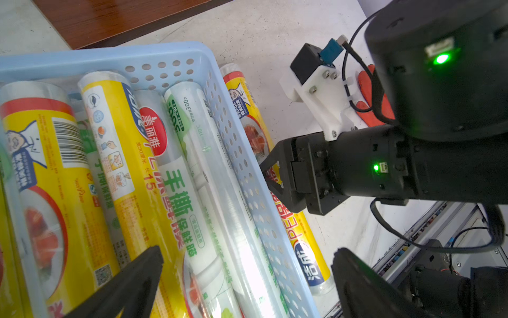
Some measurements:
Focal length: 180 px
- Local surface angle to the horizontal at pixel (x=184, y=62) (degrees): 85°
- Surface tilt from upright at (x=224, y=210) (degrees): 73°
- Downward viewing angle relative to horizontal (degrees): 64°
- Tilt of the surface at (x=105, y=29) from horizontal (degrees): 1°
